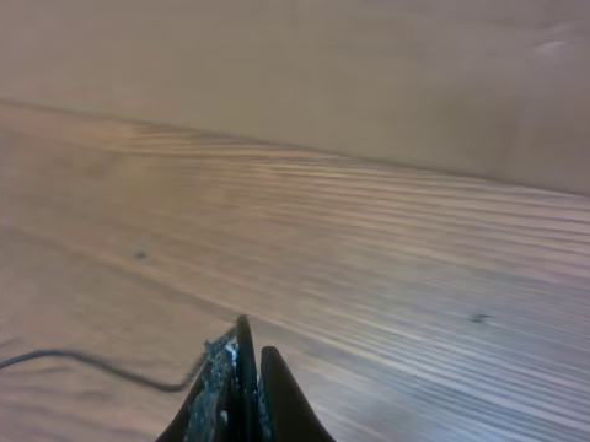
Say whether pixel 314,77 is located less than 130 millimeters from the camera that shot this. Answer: nope
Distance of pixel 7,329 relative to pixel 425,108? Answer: 387 millimeters
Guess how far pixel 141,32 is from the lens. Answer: 331 millimeters
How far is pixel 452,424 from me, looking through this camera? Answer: 233 millimeters
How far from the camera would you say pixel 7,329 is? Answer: 325 millimeters
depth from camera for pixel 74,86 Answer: 441 millimeters
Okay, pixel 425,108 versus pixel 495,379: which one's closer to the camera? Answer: pixel 495,379
